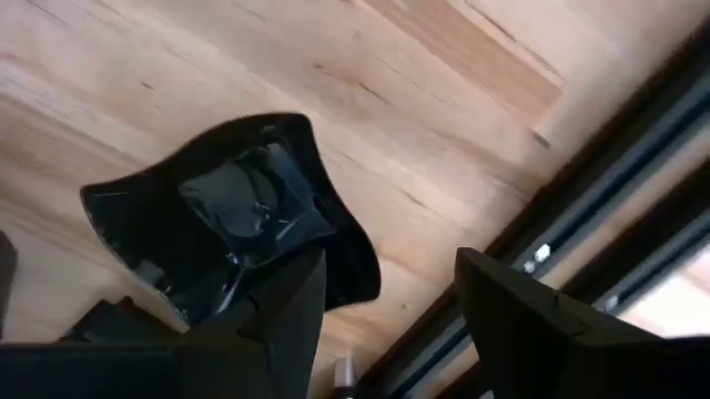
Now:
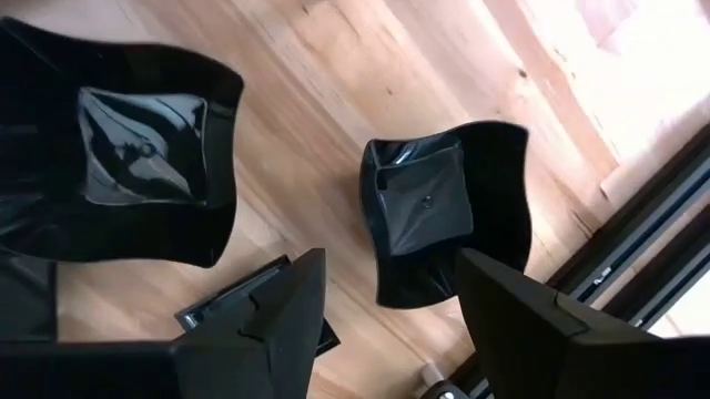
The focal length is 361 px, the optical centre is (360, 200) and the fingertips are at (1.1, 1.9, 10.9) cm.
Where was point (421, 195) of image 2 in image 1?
[248, 203]
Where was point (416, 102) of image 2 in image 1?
[190, 86]
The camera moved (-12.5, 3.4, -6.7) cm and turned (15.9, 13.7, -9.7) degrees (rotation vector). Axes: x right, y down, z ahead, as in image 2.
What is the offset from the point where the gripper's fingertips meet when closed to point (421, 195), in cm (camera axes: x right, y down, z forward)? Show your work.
Match in image 1: (248, 203)
Lens distortion: small
Corrected for the turn = (248, 203) rotated by (-15.9, -13.7, 9.7) degrees = (129, 282)
Parallax in x = 129 - 421 = -292 px
Pixels from centre = 129 - 360 = -231 px
Depth = (focal length * move right - pixels from centre * move ahead) / parallax = (361 * (-12.5) - (-231) * (-6.7)) / (-292) = (-4512.5 - 1547.7) / (-292) = -6060.2 / (-292) = 20.8 cm
Right of the camera = (x - centre x) * depth / focal length = (421 - 360) * 20.8 / 361 = 3.5 cm
Down from the camera = (y - centre y) * depth / focal length = (195 - 200) * 20.8 / 361 = -0.3 cm
Offset = (right, down, depth) - fingertips = (3.5, -0.3, 20.8) - (1.1, 1.9, 10.9) = (2.4, -2.2, 9.9) cm
Is that point where the fingertips would close? no
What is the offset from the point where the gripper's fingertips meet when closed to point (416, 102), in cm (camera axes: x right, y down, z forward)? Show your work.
Match in image 1: (190, 86)
Lens distortion: small
Corrected for the turn = (190, 86) rotated by (-15.9, -13.7, 9.7) degrees = (101, 145)
Parallax in x = 101 - 416 = -315 px
Pixels from centre = 101 - 360 = -259 px
Depth = (focal length * move right - pixels from centre * move ahead) / parallax = (361 * (-12.5) - (-259) * (-6.7)) / (-315) = (-4512.5 - 1735.3) / (-315) = -6247.8 / (-315) = 19.8 cm
Right of the camera = (x - centre x) * depth / focal length = (416 - 360) * 19.8 / 361 = 3.1 cm
Down from the camera = (y - centre y) * depth / focal length = (102 - 200) * 19.8 / 361 = -5.4 cm
Offset = (right, down, depth) - fingertips = (3.1, -5.4, 19.8) - (1.1, 1.9, 10.9) = (2.0, -7.3, 8.9) cm
Is that point where the fingertips would close? no
